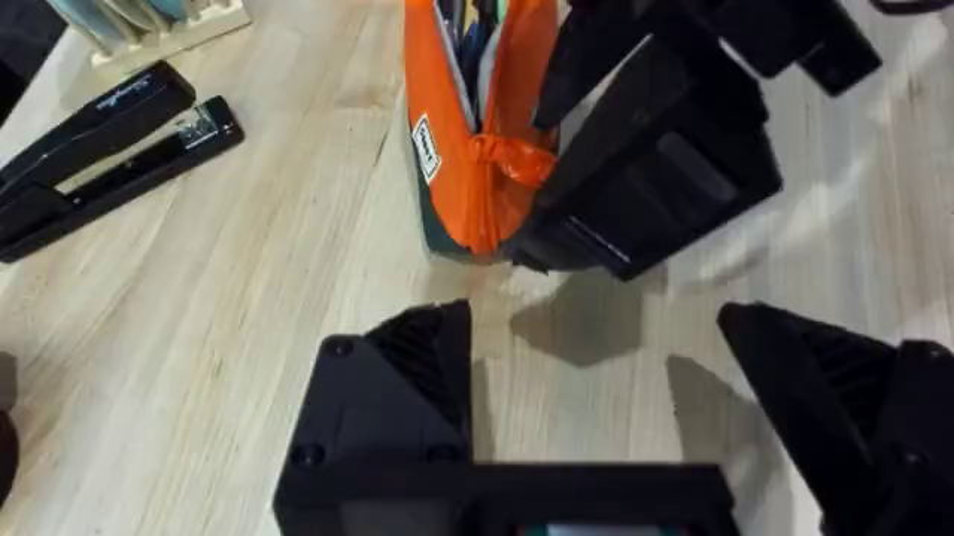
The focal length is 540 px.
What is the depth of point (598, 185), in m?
0.177
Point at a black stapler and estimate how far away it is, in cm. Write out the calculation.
Position in the image: (45, 213)
Edge pixels: (76, 112), (124, 201)
Size in pixels = sqrt((124 - 76)**2 + (201 - 112)**2) = 101 px
Physical size ~ 6.3 cm
Depth = focal length * physical size / size in pixels = 540 * 6.3 / 101 = 33.7 cm
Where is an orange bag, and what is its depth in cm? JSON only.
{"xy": [485, 168], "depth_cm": 26.3}
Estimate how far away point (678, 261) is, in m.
0.315
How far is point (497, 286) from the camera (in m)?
0.323
